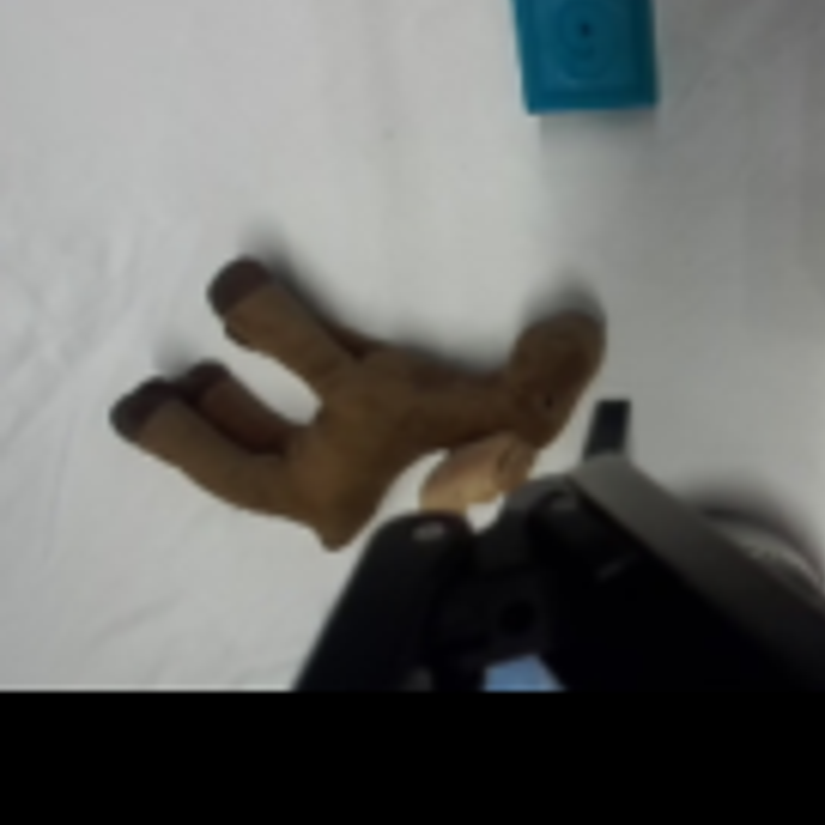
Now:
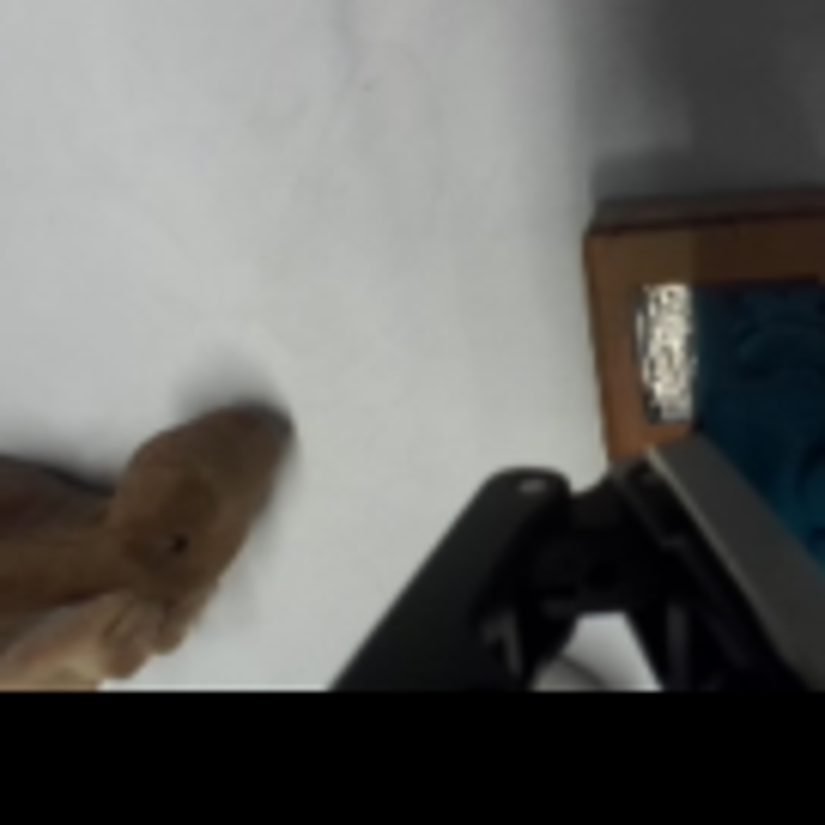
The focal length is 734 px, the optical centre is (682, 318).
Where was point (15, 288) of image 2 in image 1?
[428, 215]
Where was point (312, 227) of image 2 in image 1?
[650, 183]
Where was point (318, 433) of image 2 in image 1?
[623, 337]
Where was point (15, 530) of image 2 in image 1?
[429, 385]
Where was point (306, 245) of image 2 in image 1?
[644, 196]
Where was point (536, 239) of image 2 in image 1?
[808, 201]
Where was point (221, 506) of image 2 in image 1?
[585, 374]
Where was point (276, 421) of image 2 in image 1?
[597, 325]
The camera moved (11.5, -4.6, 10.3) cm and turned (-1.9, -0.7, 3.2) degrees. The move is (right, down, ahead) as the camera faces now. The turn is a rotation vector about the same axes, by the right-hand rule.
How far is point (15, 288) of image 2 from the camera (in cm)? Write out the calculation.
Same point in image 1: (428, 215)
Lens distortion: small
With the camera's turn undone = (428, 215) rotated by (1.9, 0.7, -3.2) degrees = (431, 205)
Shift in x = 431 - 15 = 416 px
Pixels from centre = 431 - 682 = -251 px
Depth = (focal length * move right - pixels from centre * move ahead) / shift = (734 * 11.5 - (-251) * 10.3) / 416 = (8441 - (-2585.3)) / 416 = 11026.3 / 416 = 26.5 cm
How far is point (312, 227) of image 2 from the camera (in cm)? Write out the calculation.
Same point in image 1: (650, 183)
Lens distortion: small
With the camera's turn undone = (650, 183) rotated by (1.9, 0.7, -3.2) degrees = (651, 160)
Shift in x = 651 - 312 = 339 px
Pixels from centre = 651 - 682 = -31 px
Depth = (focal length * move right - pixels from centre * move ahead) / shift = (734 * 11.5 - (-31) * 10.3) / 339 = (8441 - (-319.3)) / 339 = 8760.3 / 339 = 25.8 cm
